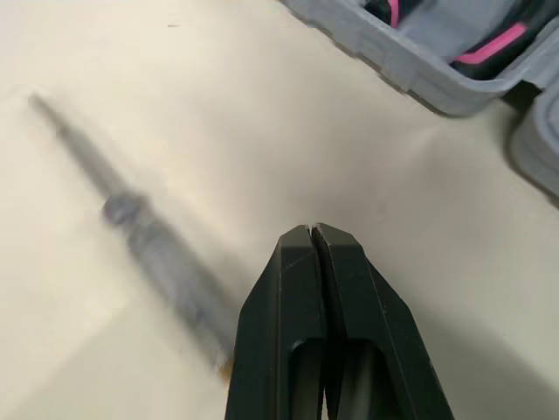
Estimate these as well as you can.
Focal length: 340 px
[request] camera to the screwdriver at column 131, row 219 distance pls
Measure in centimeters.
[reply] Looks like 11.4 centimeters.
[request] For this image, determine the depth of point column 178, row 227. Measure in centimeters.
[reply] Looks like 11.4 centimeters.
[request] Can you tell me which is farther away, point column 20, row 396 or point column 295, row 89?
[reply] Point column 295, row 89 is farther.
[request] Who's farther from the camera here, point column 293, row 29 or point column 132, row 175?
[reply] Point column 293, row 29, I'd say.
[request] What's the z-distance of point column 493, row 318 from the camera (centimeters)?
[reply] It's roughly 10.3 centimeters from the lens.
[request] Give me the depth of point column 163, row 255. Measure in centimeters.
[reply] The depth is 11.0 centimeters.
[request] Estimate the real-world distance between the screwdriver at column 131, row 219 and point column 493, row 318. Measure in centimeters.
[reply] Close to 11.8 centimeters.
